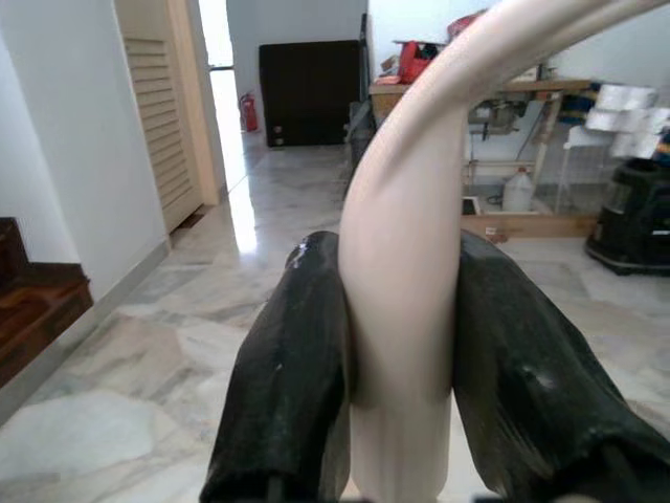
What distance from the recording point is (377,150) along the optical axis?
0.064 metres

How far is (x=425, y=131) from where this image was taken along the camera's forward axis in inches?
2.41

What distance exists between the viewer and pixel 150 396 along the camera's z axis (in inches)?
44.52

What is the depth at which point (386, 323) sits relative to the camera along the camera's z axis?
69 mm

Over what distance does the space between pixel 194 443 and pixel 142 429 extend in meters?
0.145

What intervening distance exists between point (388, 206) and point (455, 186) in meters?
0.011

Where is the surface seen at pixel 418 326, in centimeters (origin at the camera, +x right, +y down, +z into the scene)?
(1.3, 1.3, 6.9)

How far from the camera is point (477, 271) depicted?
0.224 ft

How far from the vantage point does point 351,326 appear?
73 millimetres

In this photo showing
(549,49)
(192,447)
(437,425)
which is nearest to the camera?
(549,49)

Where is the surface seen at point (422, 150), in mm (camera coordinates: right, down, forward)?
(12, -14, 62)

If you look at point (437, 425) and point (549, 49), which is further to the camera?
point (437, 425)

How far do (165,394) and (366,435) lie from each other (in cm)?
120.5

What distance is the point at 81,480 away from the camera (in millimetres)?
927

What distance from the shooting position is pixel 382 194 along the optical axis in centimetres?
6.4

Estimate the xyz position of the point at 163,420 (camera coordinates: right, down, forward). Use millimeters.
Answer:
(-434, 440, 1057)

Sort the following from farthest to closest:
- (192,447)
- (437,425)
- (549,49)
(192,447) > (437,425) > (549,49)

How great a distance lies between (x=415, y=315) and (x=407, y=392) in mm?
16

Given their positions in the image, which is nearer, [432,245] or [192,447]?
[432,245]

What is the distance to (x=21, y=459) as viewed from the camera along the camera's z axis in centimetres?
97.7

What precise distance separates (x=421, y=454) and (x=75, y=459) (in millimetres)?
1171

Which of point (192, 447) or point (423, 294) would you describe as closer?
point (423, 294)
